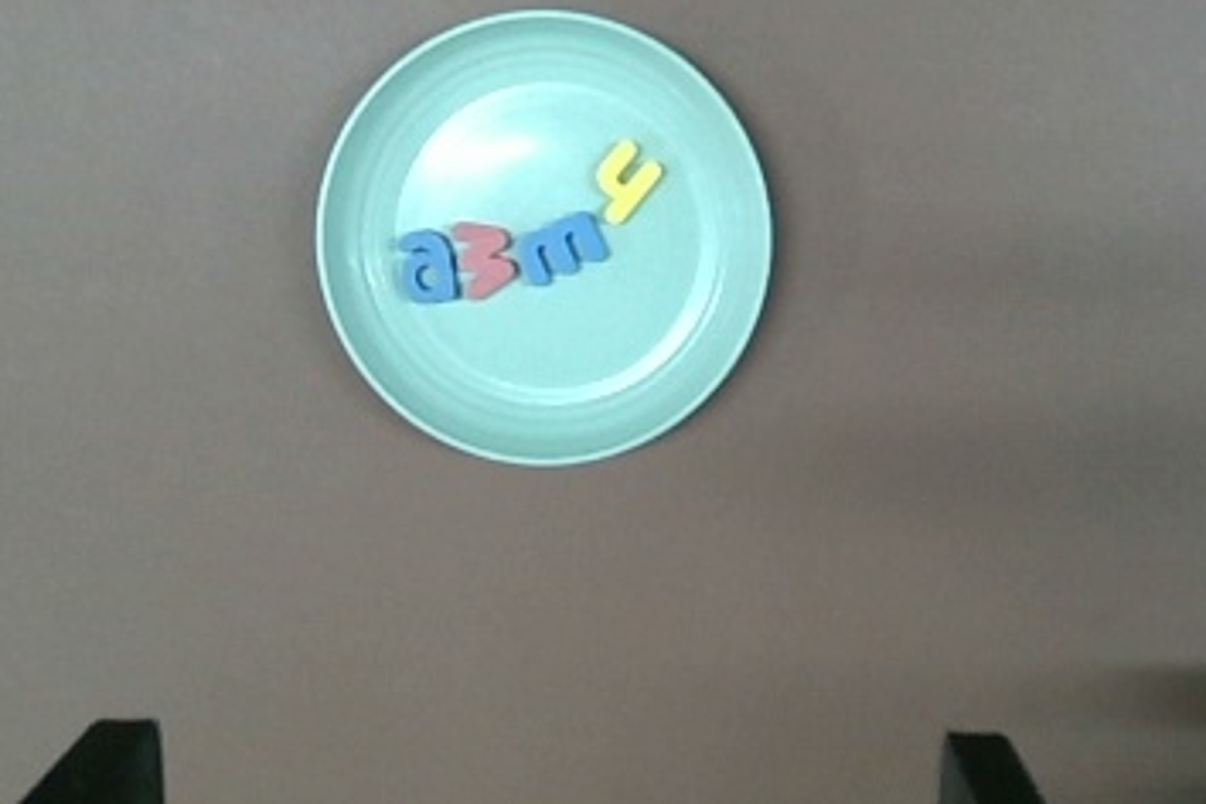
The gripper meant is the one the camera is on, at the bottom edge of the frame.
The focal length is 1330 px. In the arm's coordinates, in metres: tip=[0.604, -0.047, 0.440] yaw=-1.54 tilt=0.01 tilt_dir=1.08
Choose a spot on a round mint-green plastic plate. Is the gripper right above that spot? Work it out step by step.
Round mint-green plastic plate: pixel (621, 318)
Going straight down, the gripper lands at: (628, 356)
Offset right in the image ~ -0.002 m
Offset up in the image ~ 0.018 m
Image right, in the arm's axes = (cos(yaw), sin(yaw)) = (cos(-1.54), sin(-1.54)) = (0.031, -1.000)
Image up, in the arm's axes = (-sin(yaw), cos(yaw)) = (1.000, 0.031)
Move = offset right * image right + offset up * image up = -0.002 * (0.031, -1.000) + 0.018 * (1.000, 0.031) = (0.018, 0.003) m
Target = tip + move = (0.604, -0.047) + (0.018, 0.003) = (0.622, -0.044) m
Distance to move = sqrt(0.018**2 + 0.003**2) = 0.018 m
Lined up (within 0.02 m)? 0.018 < 0.02, so yes
